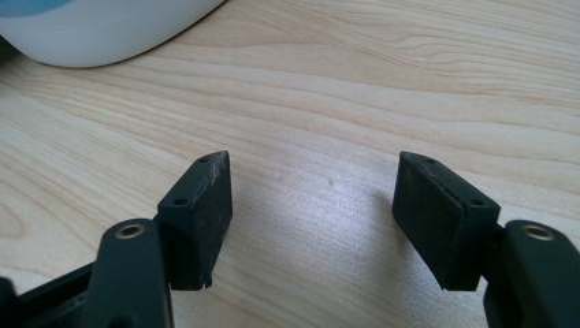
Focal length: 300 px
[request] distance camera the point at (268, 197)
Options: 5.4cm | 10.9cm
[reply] 10.9cm
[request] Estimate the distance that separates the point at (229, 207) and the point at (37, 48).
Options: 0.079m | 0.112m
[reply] 0.112m
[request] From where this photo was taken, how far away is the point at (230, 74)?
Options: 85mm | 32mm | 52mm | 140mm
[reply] 140mm
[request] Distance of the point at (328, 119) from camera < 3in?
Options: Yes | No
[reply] No
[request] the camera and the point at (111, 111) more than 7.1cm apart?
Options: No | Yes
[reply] Yes
